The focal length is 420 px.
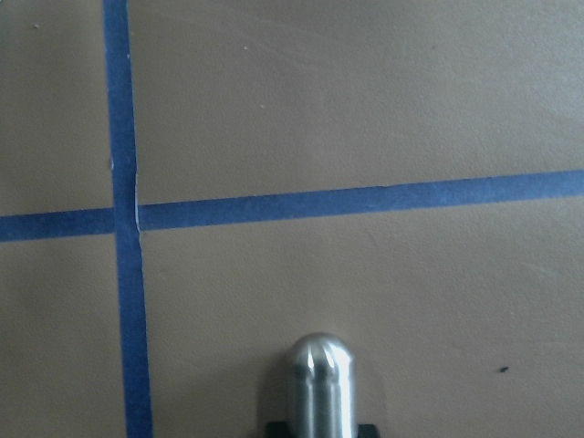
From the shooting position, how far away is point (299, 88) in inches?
6.53

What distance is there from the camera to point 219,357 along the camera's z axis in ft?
0.519

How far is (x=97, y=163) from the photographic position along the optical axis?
163mm

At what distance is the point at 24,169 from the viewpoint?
0.163 meters

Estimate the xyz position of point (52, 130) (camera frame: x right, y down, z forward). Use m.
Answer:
(-0.093, -0.035, 0.164)

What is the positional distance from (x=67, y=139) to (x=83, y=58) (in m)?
0.032

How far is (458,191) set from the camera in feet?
0.535

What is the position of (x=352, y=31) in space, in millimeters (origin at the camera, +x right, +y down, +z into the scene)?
(24, -75, 167)

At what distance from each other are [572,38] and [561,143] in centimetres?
4.3

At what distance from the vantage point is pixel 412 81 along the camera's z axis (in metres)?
0.166

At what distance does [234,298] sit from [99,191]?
2.60 inches

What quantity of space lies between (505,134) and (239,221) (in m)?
0.108

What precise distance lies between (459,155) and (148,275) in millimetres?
127

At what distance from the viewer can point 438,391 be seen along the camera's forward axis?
15.8 centimetres

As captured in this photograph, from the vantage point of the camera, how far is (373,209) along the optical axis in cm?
16.2

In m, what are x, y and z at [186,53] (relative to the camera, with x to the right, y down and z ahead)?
(-0.042, -0.066, 0.167)

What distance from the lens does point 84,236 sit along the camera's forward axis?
162 mm

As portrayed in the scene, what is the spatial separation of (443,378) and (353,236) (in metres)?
0.062
